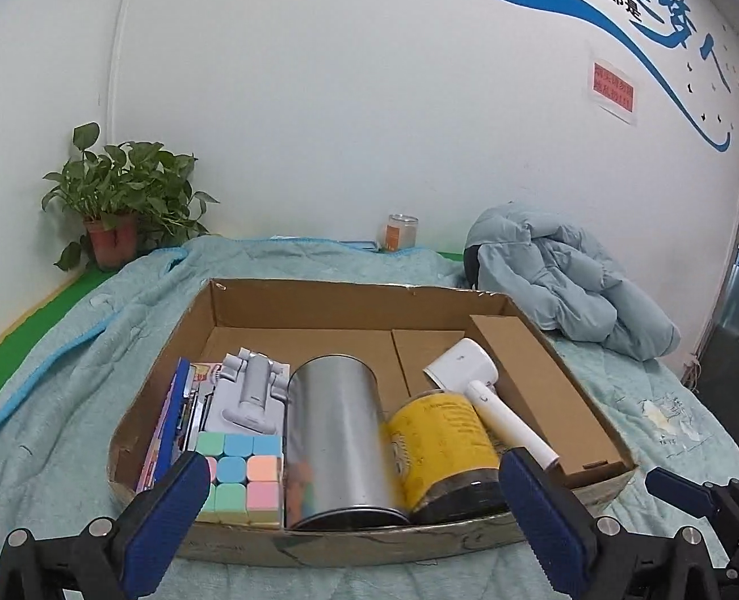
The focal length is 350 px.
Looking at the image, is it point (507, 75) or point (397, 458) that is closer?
point (397, 458)

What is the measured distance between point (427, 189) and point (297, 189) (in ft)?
1.245

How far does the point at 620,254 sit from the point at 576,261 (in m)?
0.922

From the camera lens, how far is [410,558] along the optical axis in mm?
211

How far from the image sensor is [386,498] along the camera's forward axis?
0.197 meters

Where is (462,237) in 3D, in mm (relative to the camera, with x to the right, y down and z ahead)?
(296, -203, 1082)

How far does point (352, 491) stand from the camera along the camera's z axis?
193 mm

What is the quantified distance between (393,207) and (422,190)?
0.103m

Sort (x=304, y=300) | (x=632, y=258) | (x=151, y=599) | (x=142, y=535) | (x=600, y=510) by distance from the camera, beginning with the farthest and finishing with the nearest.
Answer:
(x=632, y=258) > (x=304, y=300) > (x=600, y=510) > (x=151, y=599) > (x=142, y=535)

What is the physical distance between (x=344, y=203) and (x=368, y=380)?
0.767 meters

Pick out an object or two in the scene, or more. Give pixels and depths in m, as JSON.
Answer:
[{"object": "light blue jacket", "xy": [567, 291], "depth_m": 0.574}, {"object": "shallow cardboard box", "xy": [352, 544], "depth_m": 0.189}, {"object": "grey folding stand", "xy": [252, 393], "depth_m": 0.289}, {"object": "pastel cube", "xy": [239, 477], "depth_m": 0.177}, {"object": "brown carton", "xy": [540, 397], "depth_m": 0.321}, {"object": "yellow can", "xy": [438, 443], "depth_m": 0.238}]

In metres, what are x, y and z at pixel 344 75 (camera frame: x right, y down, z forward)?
(-0.059, -0.631, 0.827)

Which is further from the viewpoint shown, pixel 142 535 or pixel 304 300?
pixel 304 300

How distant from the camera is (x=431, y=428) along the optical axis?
0.252 m

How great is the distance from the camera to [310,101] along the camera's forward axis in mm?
845

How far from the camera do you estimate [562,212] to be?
1.098 meters

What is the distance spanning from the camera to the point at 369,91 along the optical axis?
858mm

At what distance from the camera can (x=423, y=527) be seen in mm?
190
